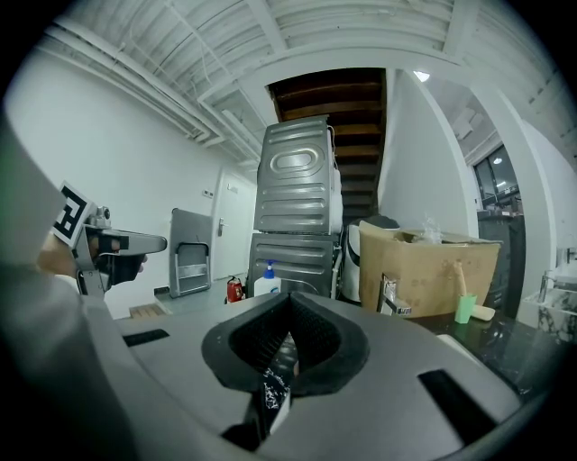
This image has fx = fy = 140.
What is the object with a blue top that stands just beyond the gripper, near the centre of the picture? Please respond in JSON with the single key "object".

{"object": "white pump bottle"}

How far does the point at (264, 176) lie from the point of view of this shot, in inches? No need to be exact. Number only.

34

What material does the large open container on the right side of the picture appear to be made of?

It appears to be made of brown cardboard.

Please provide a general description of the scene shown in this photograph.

The photograph is a wide-angle view over a gripper's dark jaws in a room with white walls and a white ceiling lined with exposed pipes. Large grey metal panels are stacked in the middle, with the underside of a wooden-looking staircase behind them. A hand holds a device bearing a black-and-white marker on the left, while a box and a dark, shiny surface occupy the right.

